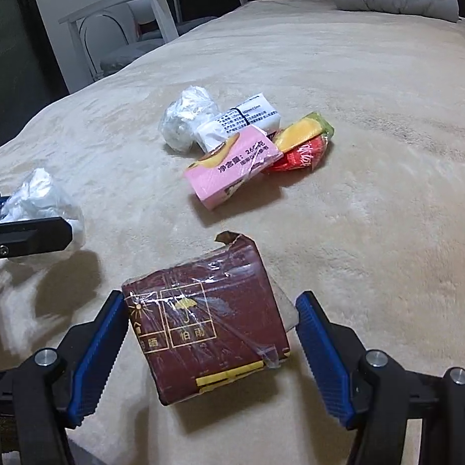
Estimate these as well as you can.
Tell me how wide the maroon carton is. Give it in inches.
About 2.1 inches across.
For this image, determine the depth of the maroon carton. Give it in inches.
Its depth is about 4.0 inches.
